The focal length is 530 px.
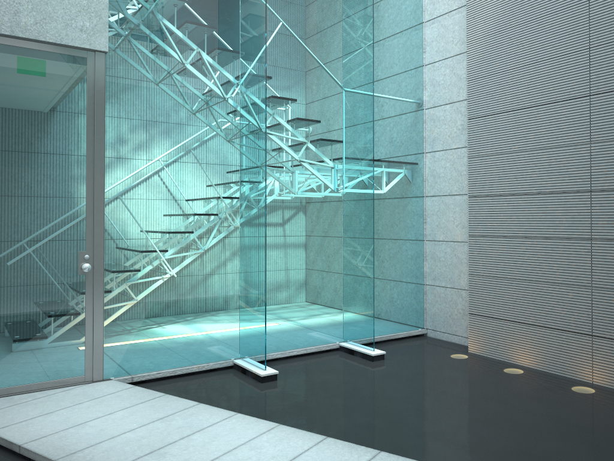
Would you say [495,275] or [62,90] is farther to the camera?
[495,275]

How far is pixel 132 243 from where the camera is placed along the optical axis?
11.2 feet

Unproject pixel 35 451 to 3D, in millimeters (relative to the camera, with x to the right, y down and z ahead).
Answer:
(-1164, 1027, 2280)

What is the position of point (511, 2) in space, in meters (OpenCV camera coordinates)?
(1.52, -1.56, 3.96)

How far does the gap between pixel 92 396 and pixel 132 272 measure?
0.78 metres

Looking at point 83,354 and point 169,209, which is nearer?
point 83,354

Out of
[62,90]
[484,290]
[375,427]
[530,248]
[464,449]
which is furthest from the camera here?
[484,290]

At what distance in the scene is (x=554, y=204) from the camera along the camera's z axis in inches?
144

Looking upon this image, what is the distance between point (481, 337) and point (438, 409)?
1.35 metres

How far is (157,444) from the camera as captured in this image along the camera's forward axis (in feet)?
7.72

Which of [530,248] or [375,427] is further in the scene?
[530,248]

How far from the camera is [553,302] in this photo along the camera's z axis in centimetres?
365

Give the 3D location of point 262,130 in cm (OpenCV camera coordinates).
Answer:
(-30, -55, 356)

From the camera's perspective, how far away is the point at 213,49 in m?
3.75

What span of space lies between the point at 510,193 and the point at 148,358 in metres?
2.81

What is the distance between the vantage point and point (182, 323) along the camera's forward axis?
3.59 m

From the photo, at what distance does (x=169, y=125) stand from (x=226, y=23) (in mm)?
875

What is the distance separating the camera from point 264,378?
344cm

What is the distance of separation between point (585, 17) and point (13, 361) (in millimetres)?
4119

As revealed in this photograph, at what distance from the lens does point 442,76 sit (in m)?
4.74

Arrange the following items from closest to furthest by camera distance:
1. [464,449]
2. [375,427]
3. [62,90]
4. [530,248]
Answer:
[464,449] < [375,427] < [62,90] < [530,248]

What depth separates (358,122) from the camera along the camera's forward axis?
4.21 meters

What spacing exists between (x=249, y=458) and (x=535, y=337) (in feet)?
7.96
